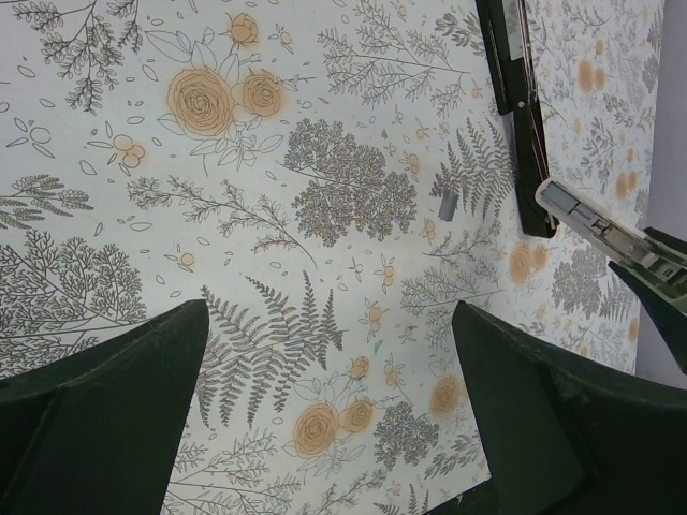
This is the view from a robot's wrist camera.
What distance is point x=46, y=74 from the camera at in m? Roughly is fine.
0.20
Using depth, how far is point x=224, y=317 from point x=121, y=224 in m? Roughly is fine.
0.08
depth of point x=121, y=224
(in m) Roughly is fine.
0.23
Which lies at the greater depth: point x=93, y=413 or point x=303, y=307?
point x=303, y=307
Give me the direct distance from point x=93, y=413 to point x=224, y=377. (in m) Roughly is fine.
0.19
